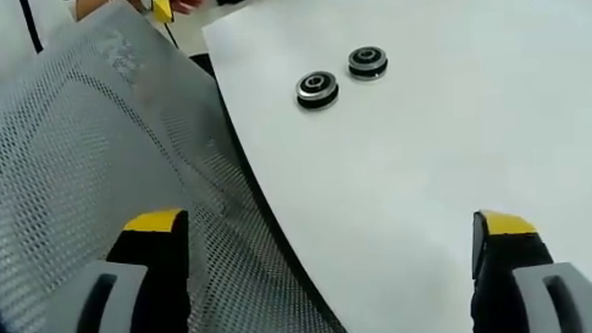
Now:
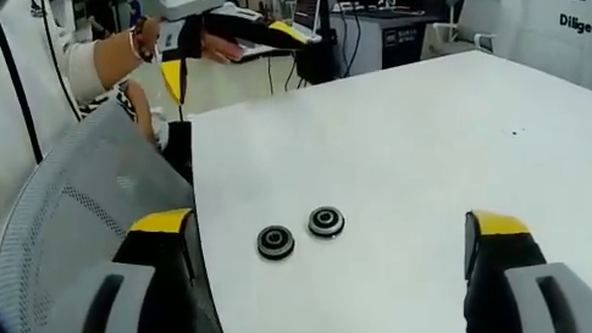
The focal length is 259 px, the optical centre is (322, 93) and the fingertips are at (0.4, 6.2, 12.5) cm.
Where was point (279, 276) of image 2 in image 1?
[322, 125]
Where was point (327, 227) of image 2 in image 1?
[370, 62]
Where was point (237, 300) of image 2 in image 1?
[280, 161]
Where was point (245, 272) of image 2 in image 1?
[286, 126]
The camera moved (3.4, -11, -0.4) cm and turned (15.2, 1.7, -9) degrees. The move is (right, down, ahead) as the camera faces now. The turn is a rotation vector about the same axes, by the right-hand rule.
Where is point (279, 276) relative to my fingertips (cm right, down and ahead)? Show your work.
Same point in image 1: (322, 125)
Lens distortion: too large to triangulate
Depth: about 22.9 cm
Right of the camera: about -4.8 cm
Down from the camera: about 20.1 cm
From the fingertips = (right, down, depth) - fingertips = (-4.8, 20.1, 22.9) - (0.4, 6.2, 12.5) = (-5.2, 13.9, 10.4) cm
Is that point where the fingertips would close? no
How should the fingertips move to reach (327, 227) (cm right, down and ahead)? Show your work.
Same point in image 1: (370, 62)
Lens distortion: too large to triangulate
Depth: about 27.4 cm
Right of the camera: about 0.6 cm
Down from the camera: about 15.7 cm
From the fingertips = (right, down, depth) - fingertips = (0.6, 15.7, 27.4) - (0.4, 6.2, 12.5) = (0.2, 9.5, 14.9) cm
Is that point where the fingertips would close? no
